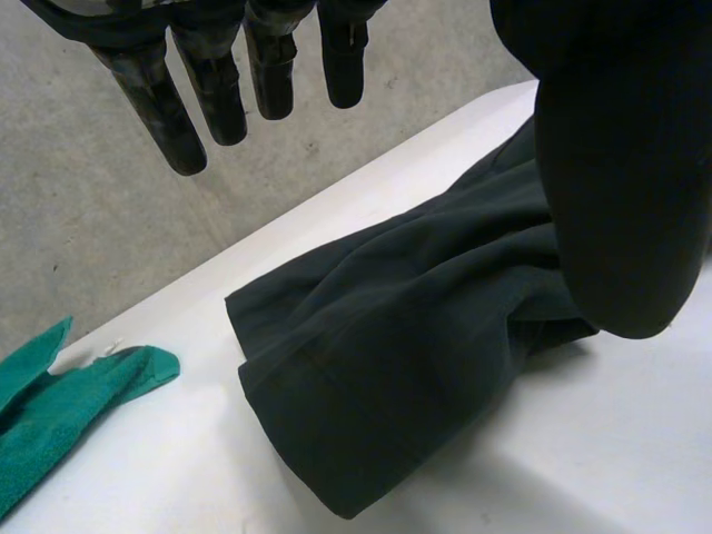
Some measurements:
**Question:** If you measured straight from the surface at x=236, y=194 to the desk at x=580, y=455 with a ruler, what would you get? Roughly is fine. Don't use digits.
**Answer:** Sixty-three centimetres

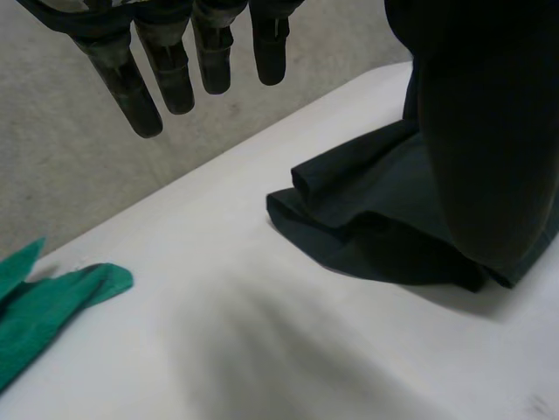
**Question:** If you measured straight from the surface at x=223, y=304 to the surface at x=311, y=56 with a ruler, what would you get? Roughly is fine. Don't use digits.
**Answer:** Seventy-three centimetres

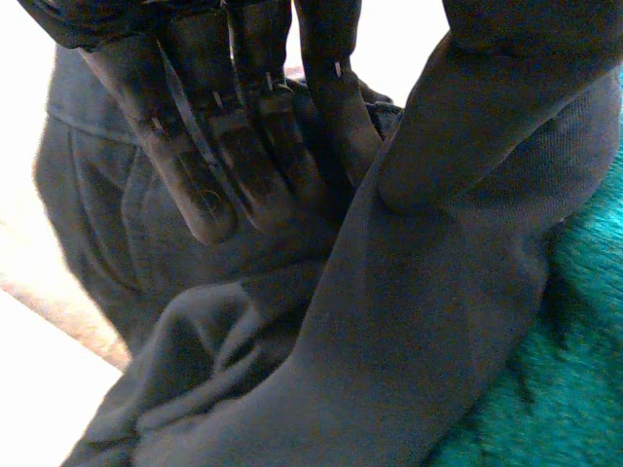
**Question:** If you measured straight from the surface at x=361, y=43 to the surface at x=35, y=215 with a ruler, what would you get? Roughly is fine. Don't use digits.
**Answer:** Forty-one centimetres

